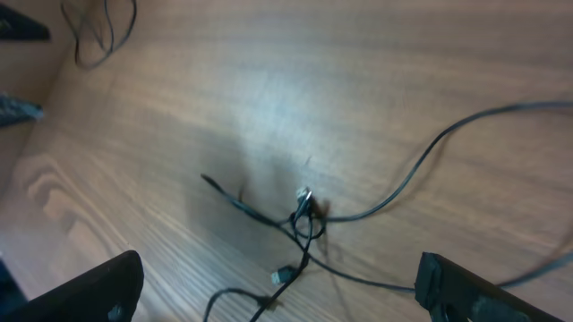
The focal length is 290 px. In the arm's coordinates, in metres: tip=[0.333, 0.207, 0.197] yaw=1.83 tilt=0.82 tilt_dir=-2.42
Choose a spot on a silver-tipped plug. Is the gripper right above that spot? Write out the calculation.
Silver-tipped plug: pixel (303, 194)
Where the gripper would land: (380, 253)
Offset right in the picture ≈ -0.079 m
Offset up in the picture ≈ 0.062 m
Picture right, in the arm's axes = (cos(yaw), sin(yaw)) = (cos(1.83), sin(1.83)) = (-0.256, 0.967)
Picture up, in the arm's axes = (-sin(yaw), cos(yaw)) = (-0.967, -0.256)
Move = offset right × picture right + offset up × picture up = -0.079 × (-0.256, 0.967) + 0.062 × (-0.967, -0.256) = (-0.040, -0.092) m
New position = tip + move = (0.333, 0.207) + (-0.040, -0.092) = (0.293, 0.115) m
Distance to move = √((-0.040)² + (-0.092)²) = 0.100 m
Lined up (within 0.02 m)? 0.100 ≥ 0.02, so no
